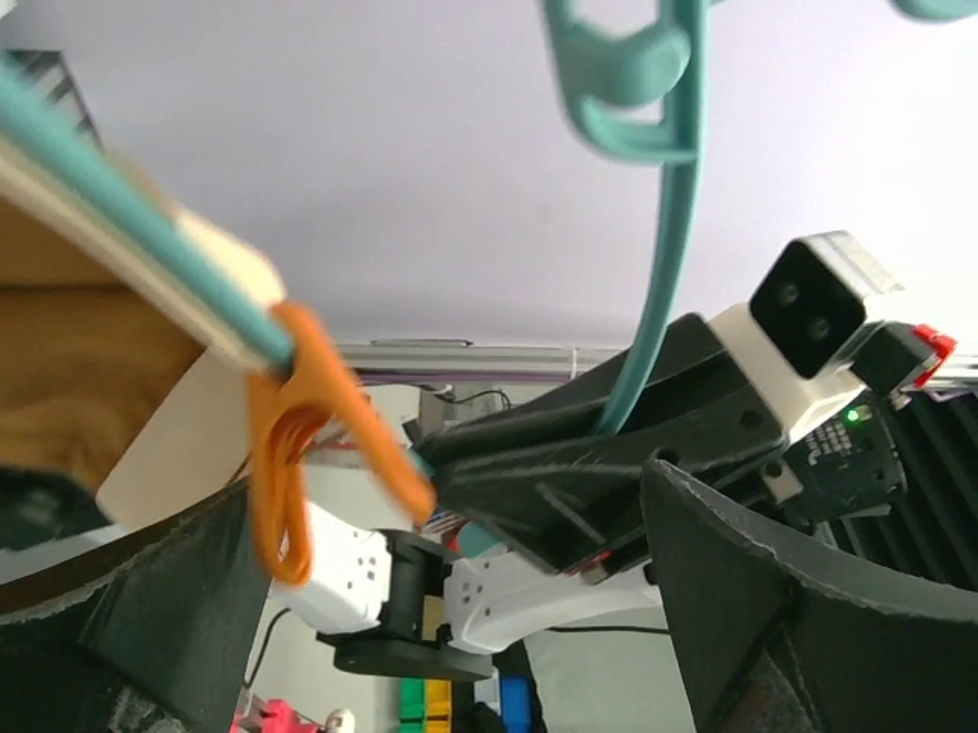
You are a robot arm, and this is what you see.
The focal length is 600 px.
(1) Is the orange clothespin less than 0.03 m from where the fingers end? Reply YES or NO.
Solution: NO.
